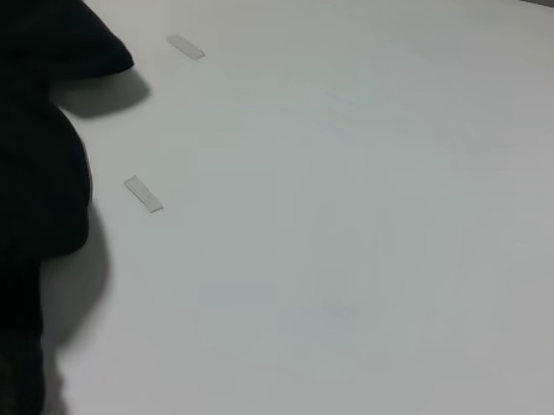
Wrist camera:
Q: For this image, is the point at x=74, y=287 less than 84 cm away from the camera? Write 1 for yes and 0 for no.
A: 1
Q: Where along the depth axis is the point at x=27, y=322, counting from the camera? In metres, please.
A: 0.343 m
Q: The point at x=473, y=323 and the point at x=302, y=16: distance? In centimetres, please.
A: 28.8 cm
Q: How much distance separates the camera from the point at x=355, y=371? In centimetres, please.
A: 38.1 cm
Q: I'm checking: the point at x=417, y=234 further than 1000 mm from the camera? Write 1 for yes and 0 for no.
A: 0
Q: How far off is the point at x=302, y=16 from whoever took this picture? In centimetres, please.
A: 58.1 cm
